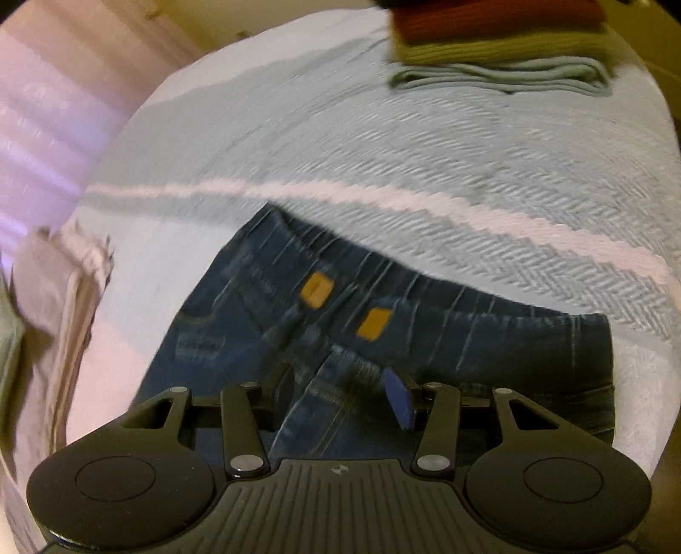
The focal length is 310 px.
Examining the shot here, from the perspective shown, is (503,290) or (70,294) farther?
(70,294)

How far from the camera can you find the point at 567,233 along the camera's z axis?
184 mm

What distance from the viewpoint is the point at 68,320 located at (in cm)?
46.7

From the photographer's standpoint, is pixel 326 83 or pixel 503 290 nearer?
pixel 503 290

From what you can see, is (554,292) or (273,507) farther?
(554,292)

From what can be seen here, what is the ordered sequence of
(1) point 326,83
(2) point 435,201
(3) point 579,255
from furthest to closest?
1. (1) point 326,83
2. (2) point 435,201
3. (3) point 579,255

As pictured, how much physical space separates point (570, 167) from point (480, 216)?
9.7cm

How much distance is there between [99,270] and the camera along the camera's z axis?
0.511m

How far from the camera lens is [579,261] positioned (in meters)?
0.173

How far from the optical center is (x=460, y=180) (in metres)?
0.246

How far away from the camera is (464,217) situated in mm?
234

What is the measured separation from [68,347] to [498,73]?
32.57 inches

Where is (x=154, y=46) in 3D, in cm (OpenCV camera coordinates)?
(-94.6, -128.3, 107.7)

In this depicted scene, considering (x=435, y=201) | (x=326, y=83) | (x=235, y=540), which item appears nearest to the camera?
(x=235, y=540)

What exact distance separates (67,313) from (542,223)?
752 millimetres

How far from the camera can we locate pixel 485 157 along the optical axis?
0.241m

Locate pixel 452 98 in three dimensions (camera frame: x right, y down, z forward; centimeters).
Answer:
(12.7, -20.6, 27.8)

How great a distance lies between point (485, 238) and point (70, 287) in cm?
69.9

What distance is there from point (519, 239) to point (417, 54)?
234 millimetres

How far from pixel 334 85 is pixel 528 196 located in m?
0.328

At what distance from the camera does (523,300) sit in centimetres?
19.0

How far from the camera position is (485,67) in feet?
0.817

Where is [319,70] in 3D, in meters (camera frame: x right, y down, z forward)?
(-0.024, -0.357, 0.424)
